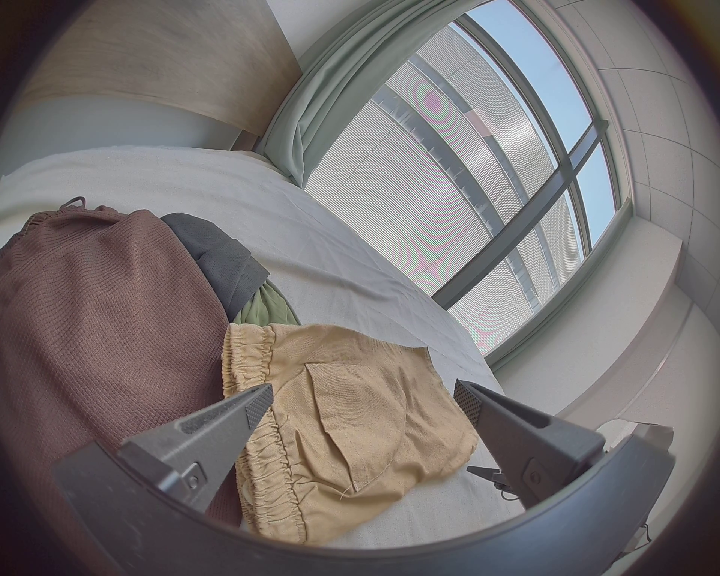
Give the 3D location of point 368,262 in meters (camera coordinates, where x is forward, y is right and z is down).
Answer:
(0.789, 0.036, -0.106)

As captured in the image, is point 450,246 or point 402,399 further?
point 450,246

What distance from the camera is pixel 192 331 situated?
0.388 ft

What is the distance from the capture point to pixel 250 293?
19.0 cm

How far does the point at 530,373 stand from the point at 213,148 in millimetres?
2728

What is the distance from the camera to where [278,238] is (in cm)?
38.8

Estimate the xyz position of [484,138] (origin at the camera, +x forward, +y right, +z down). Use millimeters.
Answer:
(911, 798, -955)

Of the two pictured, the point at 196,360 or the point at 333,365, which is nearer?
the point at 196,360

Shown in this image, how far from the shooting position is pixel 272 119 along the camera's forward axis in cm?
70.6

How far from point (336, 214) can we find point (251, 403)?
3.744 feet

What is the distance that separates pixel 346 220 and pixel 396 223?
315mm

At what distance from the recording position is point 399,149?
92.7 cm

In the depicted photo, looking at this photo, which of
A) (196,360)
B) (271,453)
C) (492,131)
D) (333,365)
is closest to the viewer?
(271,453)

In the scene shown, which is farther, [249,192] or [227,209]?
[249,192]

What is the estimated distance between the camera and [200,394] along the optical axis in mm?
100

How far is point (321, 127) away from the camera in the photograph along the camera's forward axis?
0.762 metres

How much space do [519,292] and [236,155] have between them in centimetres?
217.0

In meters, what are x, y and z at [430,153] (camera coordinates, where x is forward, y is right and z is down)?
(0.957, 0.414, -0.785)

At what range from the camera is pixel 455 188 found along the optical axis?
1081 millimetres

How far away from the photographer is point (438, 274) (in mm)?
1424

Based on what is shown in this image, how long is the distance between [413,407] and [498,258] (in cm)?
141.5

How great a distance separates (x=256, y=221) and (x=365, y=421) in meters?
0.410

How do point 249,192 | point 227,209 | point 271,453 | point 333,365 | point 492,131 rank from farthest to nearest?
point 492,131, point 249,192, point 227,209, point 333,365, point 271,453
